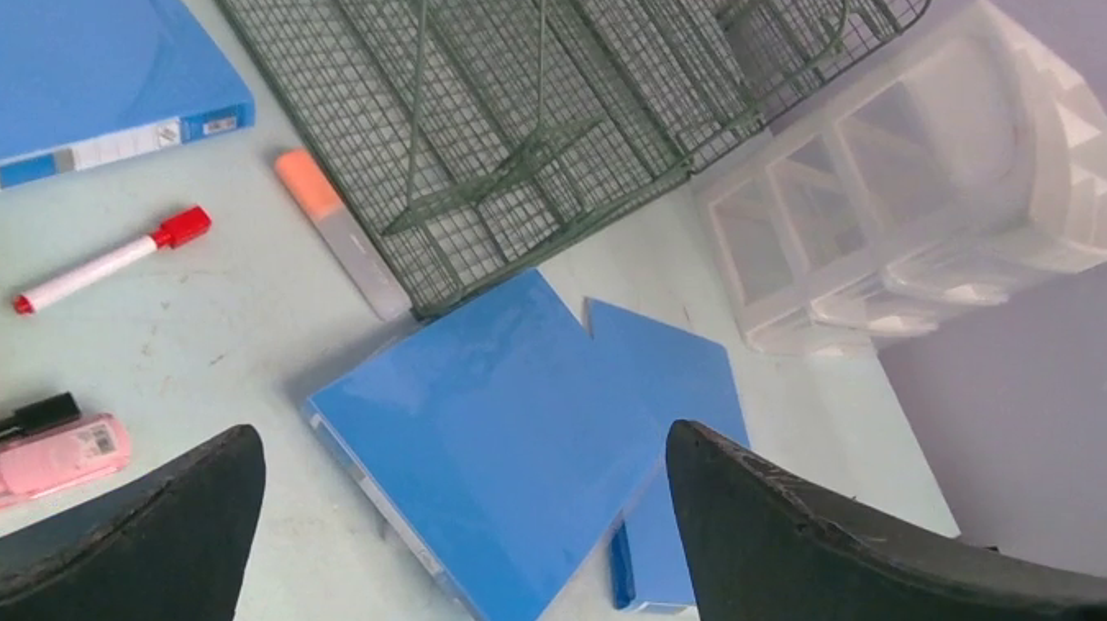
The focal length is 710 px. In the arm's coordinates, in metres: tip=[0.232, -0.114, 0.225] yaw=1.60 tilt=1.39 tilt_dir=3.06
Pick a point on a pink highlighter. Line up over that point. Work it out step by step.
Pink highlighter: at (74, 454)
Where the gripper would land: (197, 584)
Error right in the picture ~ -0.063 m
Error up in the picture ~ 0.047 m
Picture right, in the arm's axes = (cos(yaw), sin(yaw)) = (cos(1.60), sin(1.60)) = (-0.029, 1.000)
Picture up, in the arm's axes = (-sin(yaw), cos(yaw)) = (-1.000, -0.029)
Move = error right * picture right + error up * picture up = -0.063 * (-0.029, 1.000) + 0.047 * (-1.000, -0.029) = (-0.045, -0.064) m
Target = tip + move = (0.232, -0.114) + (-0.045, -0.064) = (0.187, -0.178) m
Distance to move = sqrt((-0.045)**2 + (-0.064)**2) = 0.078 m
Lined up to begin with (within 0.02 m)? 0.078 >= 0.02, so no
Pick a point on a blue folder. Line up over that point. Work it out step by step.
Blue folder: at (56, 66)
Where the gripper would land: (197, 584)
Error right in the picture ~ -0.117 m
Error up in the picture ~ 0.243 m
Picture right, in the arm's axes = (cos(yaw), sin(yaw)) = (cos(1.60), sin(1.60)) = (-0.029, 1.000)
Picture up, in the arm's axes = (-sin(yaw), cos(yaw)) = (-1.000, -0.029)
Move = error right * picture right + error up * picture up = -0.117 * (-0.029, 1.000) + 0.243 * (-1.000, -0.029) = (-0.240, -0.124) m
Target = tip + move = (0.232, -0.114) + (-0.240, -0.124) = (-0.008, -0.238) m
Distance to move = sqrt((-0.240)**2 + (-0.124)**2) = 0.270 m
Lined up to begin with (within 0.02 m)? 0.270 >= 0.02, so no
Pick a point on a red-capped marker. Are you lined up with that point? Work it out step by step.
Red-capped marker: at (186, 226)
Where the gripper would land: (197, 584)
Error right in the picture ~ -0.039 m
Error up in the picture ~ 0.176 m
Picture right, in the arm's axes = (cos(yaw), sin(yaw)) = (cos(1.60), sin(1.60)) = (-0.029, 1.000)
Picture up, in the arm's axes = (-sin(yaw), cos(yaw)) = (-1.000, -0.029)
Move = error right * picture right + error up * picture up = -0.039 * (-0.029, 1.000) + 0.176 * (-1.000, -0.029) = (-0.175, -0.044) m
Target = tip + move = (0.232, -0.114) + (-0.175, -0.044) = (0.057, -0.158) m
Distance to move = sqrt((-0.175)**2 + (-0.044)**2) = 0.180 m
Lined up (within 0.02 m)? 0.180 >= 0.02, so no
